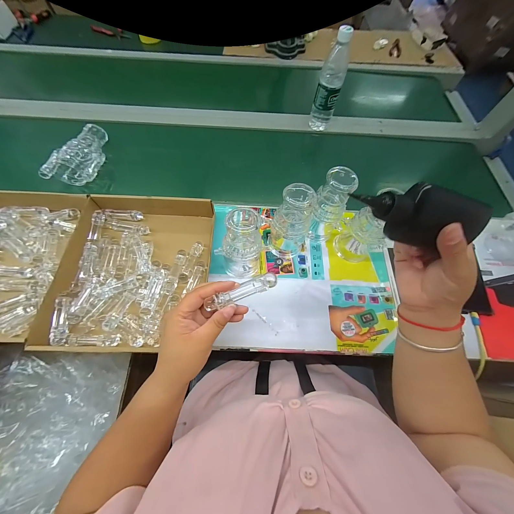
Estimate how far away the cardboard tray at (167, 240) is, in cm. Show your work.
Opposite edges: (25, 348), (211, 202)
Physical span ≈ 49.1 cm
Apparent span = sqrt((211 - 25)^2 + (348 - 202)^2) = 236 px
Focal length ≈ 220 px
Distance = focal length * physical span / apparent span = 220 * 49.1 / 236 = 45.8 cm
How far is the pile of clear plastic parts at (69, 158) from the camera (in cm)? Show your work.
Opposite edges: (42, 178), (103, 128)
Physical span ≈ 20.6 cm
Apparent span = sqrt((103 - 42)^2 + (178 - 128)^2) = 79 px
Distance = focal length * physical span / apparent span = 220 * 20.6 / 79 = 57.4 cm
